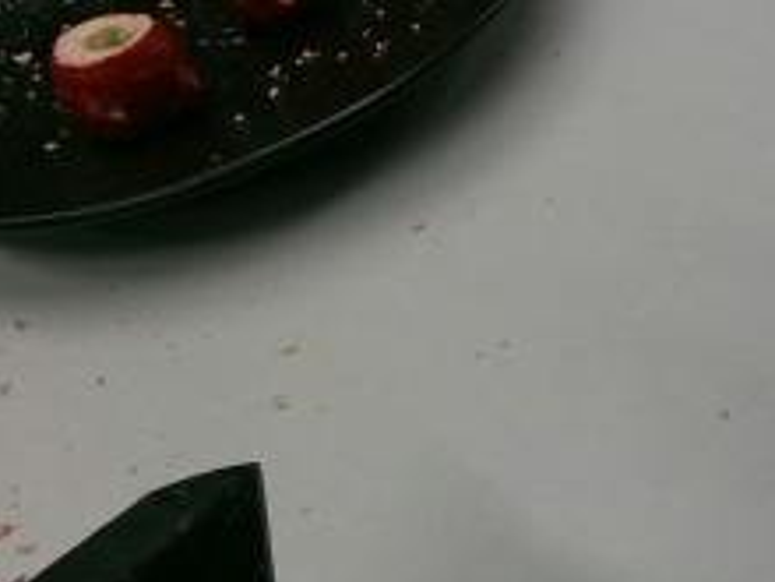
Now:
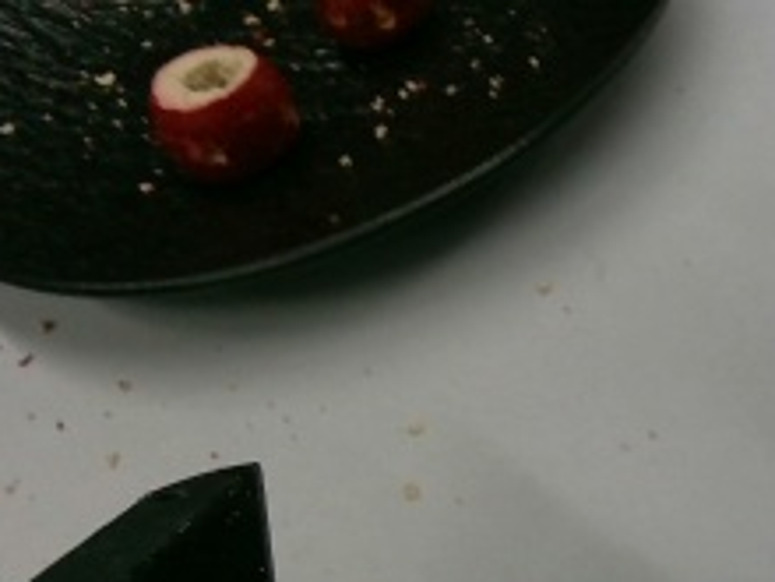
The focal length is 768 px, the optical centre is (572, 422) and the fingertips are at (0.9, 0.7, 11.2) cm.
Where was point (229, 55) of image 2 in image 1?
[130, 21]
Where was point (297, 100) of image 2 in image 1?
[200, 69]
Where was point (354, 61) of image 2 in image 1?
[258, 37]
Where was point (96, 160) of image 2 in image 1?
[6, 125]
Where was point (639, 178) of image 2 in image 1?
[515, 129]
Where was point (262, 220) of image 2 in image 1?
[153, 166]
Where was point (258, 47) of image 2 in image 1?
[164, 20]
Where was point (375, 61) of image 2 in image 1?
[277, 36]
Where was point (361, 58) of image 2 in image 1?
[264, 33]
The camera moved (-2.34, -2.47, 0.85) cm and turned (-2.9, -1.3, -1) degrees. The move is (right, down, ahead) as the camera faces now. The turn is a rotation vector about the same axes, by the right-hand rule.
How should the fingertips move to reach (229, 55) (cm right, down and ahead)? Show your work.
In image 1: (130, 21)
Lens distortion: small
Corrected for the turn = (130, 21) rotated by (2.9, 1.3, 1) degrees = (148, -32)
Disparity in y = -32 - 55 = -87 px
Pixels from centre = -32 - 422 = -454 px
Depth = (focal length * move down - pixels from centre * move ahead) / disparity = (768 * (-2.47) - (-454) * 0.85) / (-87) = (-1896.96 - (-385.9)) / (-87) = -1511.06 / (-87) = 17.4 cm
Right of the camera = (x - centre x) * depth / focal length = (229 - 572) * 17.4 / 768 = -7.8 cm
Down from the camera = (y - centre y) * depth / focal length = (55 - 422) * 17.4 / 768 = -8.3 cm
Offset = (right, down, depth) - fingertips = (-7.8, -8.3, 17.4) - (0.9, 0.7, 11.2) = (-8.7, -9.0, 6.2) cm
Is that point where the fingertips would close? no
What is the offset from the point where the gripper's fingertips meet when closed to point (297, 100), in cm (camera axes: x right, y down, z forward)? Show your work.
In image 1: (200, 69)
Lens distortion: small
Corrected for the turn = (200, 69) rotated by (2.9, 1.3, 1) degrees = (219, 18)
Disparity in y = 18 - 100 = -82 px
Pixels from centre = 18 - 422 = -404 px
Depth = (focal length * move down - pixels from centre * move ahead) / disparity = (768 * (-2.47) - (-404) * 0.85) / (-82) = (-1896.96 - (-343.4)) / (-82) = -1553.56 / (-82) = 18.9 cm
Right of the camera = (x - centre x) * depth / focal length = (297 - 572) * 18.9 / 768 = -6.8 cm
Down from the camera = (y - centre y) * depth / focal length = (100 - 422) * 18.9 / 768 = -7.9 cm
Offset = (right, down, depth) - fingertips = (-6.8, -7.9, 18.9) - (0.9, 0.7, 11.2) = (-7.7, -8.6, 7.7) cm
Is that point where the fingertips would close? no
